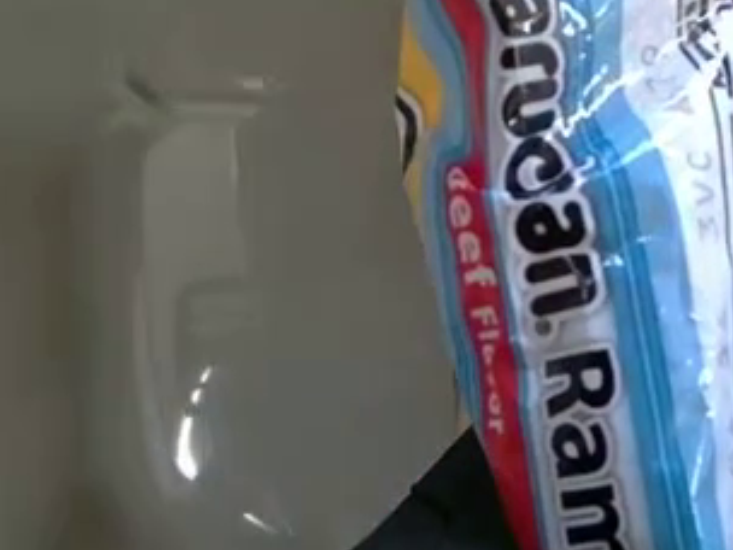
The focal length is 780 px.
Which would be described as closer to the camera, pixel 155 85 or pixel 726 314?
pixel 726 314

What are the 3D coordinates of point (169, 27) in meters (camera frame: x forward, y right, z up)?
(0.140, -0.032, 0.041)

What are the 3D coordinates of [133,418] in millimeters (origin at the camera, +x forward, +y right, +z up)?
(207, -56, -36)

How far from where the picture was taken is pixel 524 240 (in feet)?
0.209

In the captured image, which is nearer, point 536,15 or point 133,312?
point 536,15

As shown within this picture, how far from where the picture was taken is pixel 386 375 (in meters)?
0.206

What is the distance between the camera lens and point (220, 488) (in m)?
0.207

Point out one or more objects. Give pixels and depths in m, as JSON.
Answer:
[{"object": "blue-and-white crinkly plastic ramen packet", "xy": [582, 220], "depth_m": 0.062}, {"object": "white plastic bin", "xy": [85, 220], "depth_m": 0.200}]

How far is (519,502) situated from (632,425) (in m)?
0.013

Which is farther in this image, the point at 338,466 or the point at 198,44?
the point at 338,466

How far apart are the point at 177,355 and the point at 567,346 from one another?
157mm

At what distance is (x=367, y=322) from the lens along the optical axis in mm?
204

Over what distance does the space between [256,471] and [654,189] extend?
163 mm

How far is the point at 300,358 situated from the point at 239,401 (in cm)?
1.9

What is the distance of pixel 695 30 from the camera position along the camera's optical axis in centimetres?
7.0

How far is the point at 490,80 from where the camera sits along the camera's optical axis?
0.216ft

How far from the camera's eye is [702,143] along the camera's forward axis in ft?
0.219

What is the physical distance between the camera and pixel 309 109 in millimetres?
186
